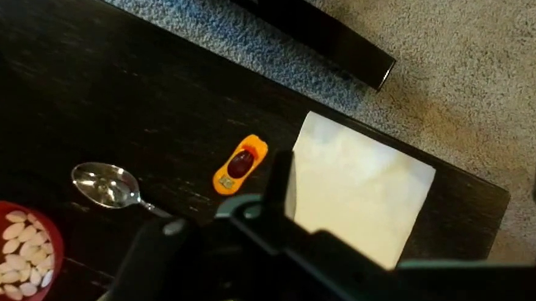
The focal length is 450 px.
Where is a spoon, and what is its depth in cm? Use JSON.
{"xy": [107, 184], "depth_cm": 46.9}
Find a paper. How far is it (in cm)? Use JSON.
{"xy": [366, 177], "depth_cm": 52.0}
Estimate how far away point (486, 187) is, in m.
0.536
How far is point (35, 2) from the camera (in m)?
0.494
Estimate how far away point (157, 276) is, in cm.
9.2
